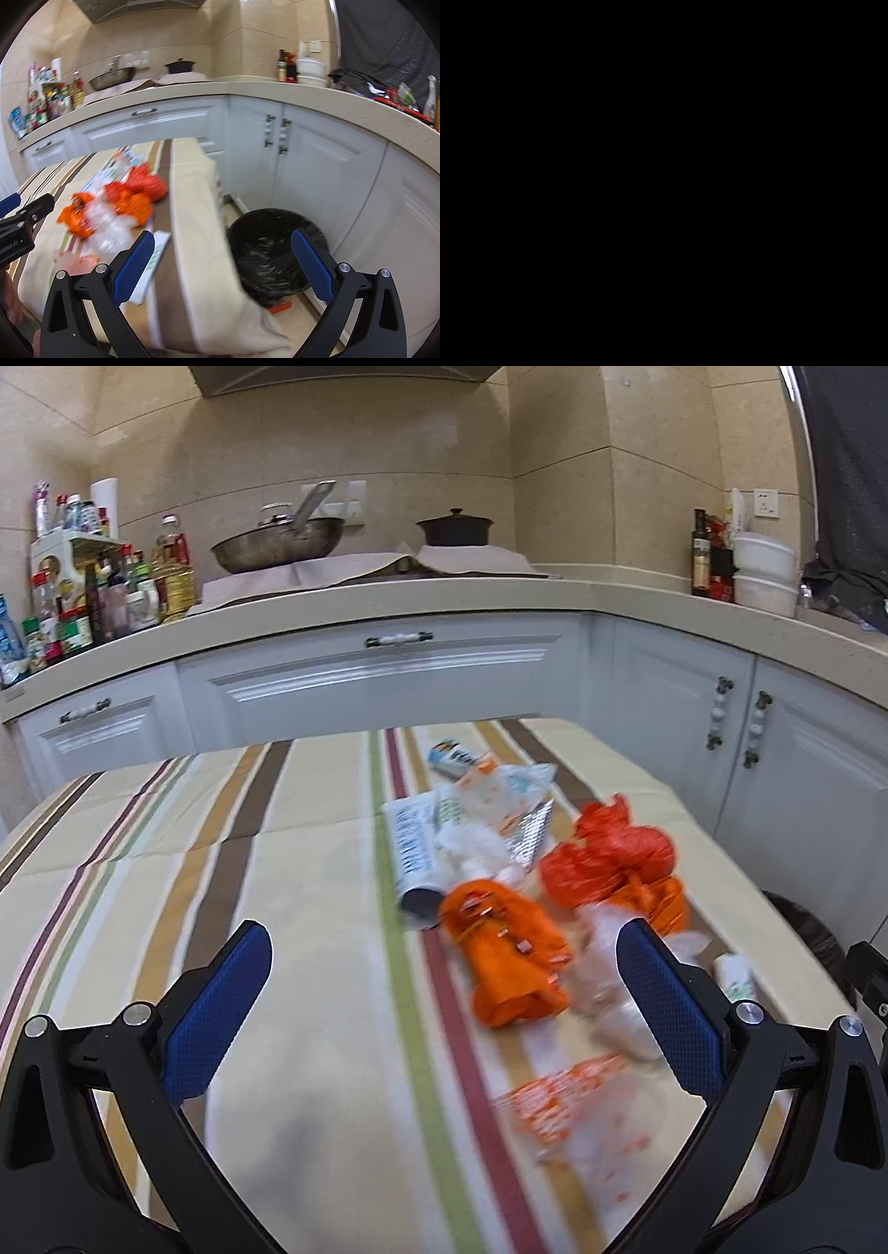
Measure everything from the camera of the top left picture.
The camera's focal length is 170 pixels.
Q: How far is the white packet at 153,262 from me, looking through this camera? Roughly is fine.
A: About 15 cm from the camera.
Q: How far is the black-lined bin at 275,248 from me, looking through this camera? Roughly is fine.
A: About 48 cm from the camera.
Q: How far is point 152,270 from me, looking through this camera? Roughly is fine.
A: About 14 cm from the camera.
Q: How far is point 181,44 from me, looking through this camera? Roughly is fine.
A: About 97 cm from the camera.
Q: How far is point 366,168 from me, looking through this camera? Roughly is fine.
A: About 26 cm from the camera.
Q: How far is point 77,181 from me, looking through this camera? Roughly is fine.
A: About 31 cm from the camera.
